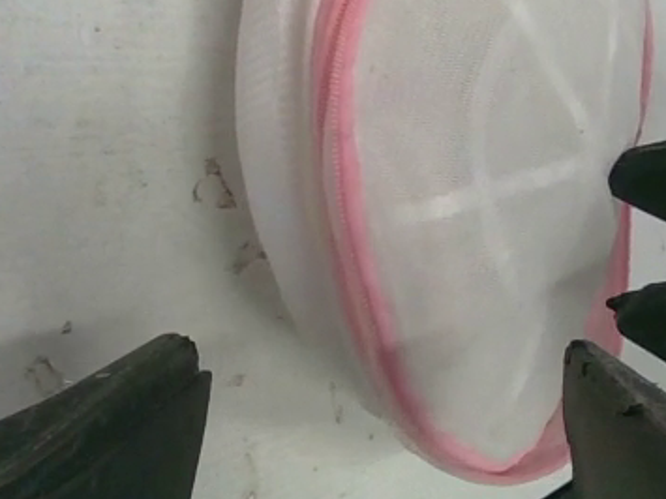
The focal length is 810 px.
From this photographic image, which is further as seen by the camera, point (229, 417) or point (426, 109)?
point (229, 417)

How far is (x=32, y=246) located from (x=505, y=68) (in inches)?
4.44

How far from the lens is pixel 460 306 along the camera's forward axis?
0.187 m

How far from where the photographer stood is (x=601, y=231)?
0.737 feet

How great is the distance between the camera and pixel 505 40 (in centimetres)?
18.8

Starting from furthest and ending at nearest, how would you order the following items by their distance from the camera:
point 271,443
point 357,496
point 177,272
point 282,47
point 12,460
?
1. point 357,496
2. point 271,443
3. point 177,272
4. point 282,47
5. point 12,460

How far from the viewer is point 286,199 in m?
0.177

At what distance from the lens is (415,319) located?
0.586ft

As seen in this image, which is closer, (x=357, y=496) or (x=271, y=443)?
(x=271, y=443)

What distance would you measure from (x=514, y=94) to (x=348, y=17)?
50 millimetres

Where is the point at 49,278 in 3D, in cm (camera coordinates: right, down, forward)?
(-6.1, 0.6, 18.3)

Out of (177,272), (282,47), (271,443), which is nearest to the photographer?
(282,47)

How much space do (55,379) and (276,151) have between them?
0.071 metres

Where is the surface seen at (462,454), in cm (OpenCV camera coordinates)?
(3.2, 5.0, 19.4)

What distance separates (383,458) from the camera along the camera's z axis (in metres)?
0.265

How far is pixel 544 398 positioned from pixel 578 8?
105 mm

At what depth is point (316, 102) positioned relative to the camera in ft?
0.545

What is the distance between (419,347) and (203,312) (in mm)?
60

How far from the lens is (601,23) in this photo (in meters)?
0.211

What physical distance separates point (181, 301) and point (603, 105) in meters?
0.123

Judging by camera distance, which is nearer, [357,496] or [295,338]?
[295,338]

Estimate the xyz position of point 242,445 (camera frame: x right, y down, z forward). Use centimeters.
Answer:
(-2.4, 5.4, 22.4)

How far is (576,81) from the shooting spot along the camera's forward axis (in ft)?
0.680
